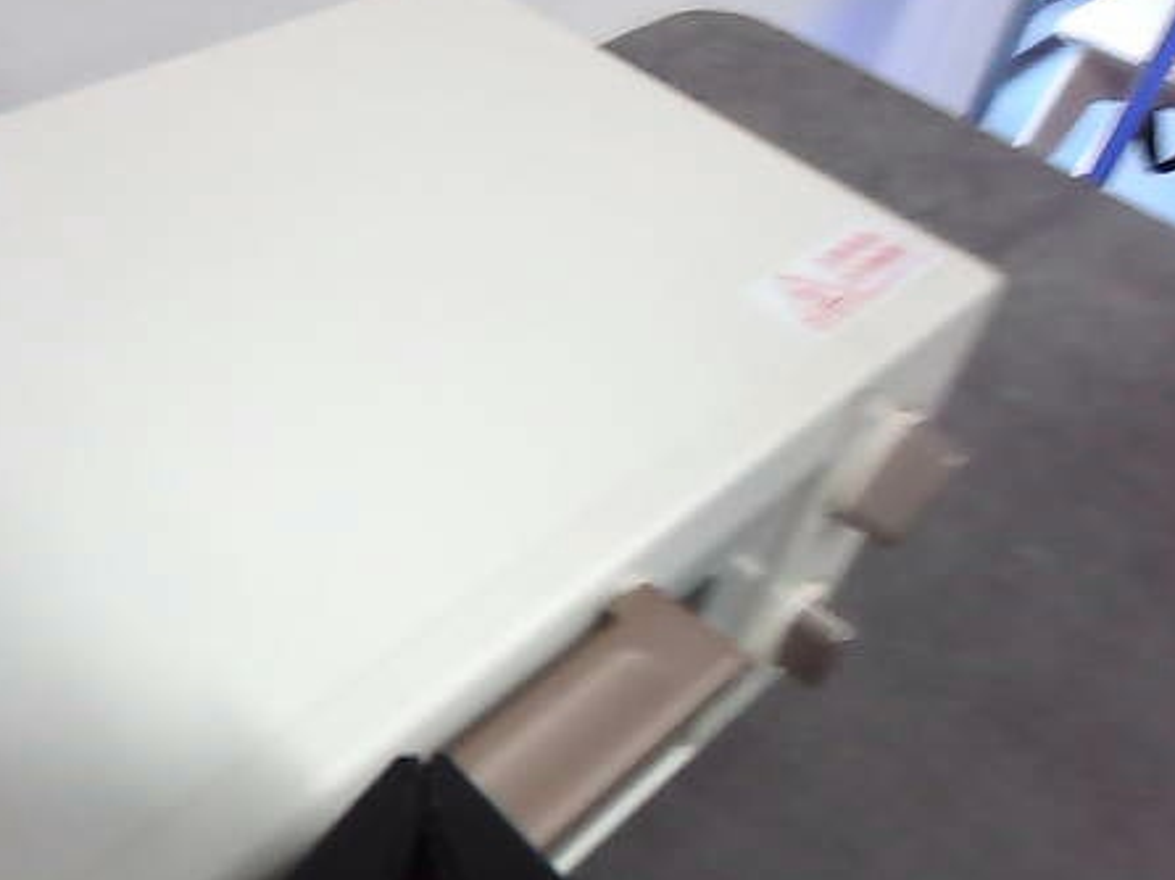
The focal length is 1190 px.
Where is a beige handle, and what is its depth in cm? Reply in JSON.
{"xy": [609, 736], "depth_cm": 22.1}
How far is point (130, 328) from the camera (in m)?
0.267
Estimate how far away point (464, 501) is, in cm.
23.9
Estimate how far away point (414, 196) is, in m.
0.310
